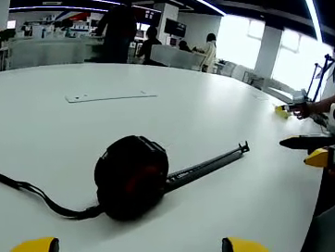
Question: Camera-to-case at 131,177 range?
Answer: 18.4cm from the camera.

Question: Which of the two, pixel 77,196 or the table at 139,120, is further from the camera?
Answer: Looks like the table at 139,120.

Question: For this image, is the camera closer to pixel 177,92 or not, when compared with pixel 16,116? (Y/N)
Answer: N.

